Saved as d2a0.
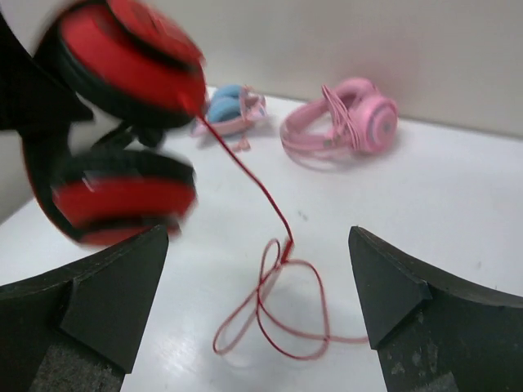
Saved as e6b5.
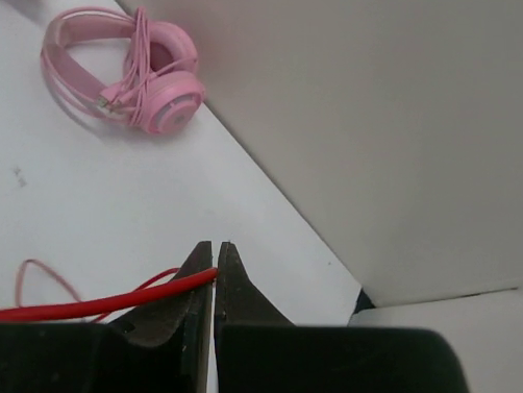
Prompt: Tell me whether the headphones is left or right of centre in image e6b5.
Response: left

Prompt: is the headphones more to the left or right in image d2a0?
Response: right

